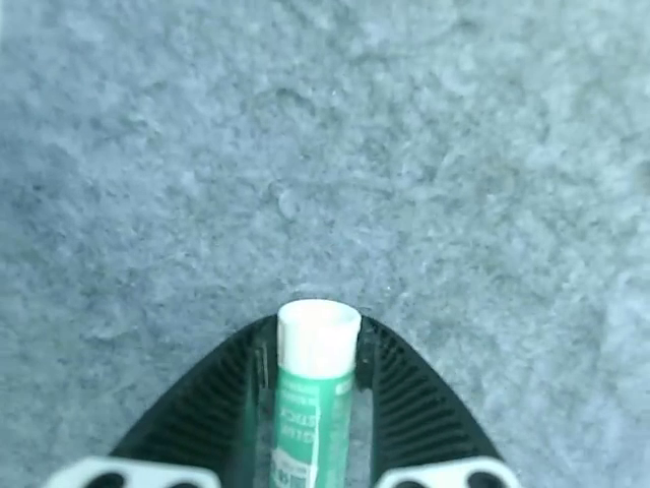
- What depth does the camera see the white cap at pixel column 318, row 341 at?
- 10.7 cm
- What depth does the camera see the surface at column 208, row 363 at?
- 10.1 cm
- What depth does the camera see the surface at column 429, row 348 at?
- 12.7 cm
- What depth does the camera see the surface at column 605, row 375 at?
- 12.8 cm
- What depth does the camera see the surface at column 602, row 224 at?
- 11.7 cm
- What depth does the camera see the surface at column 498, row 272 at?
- 12.0 cm
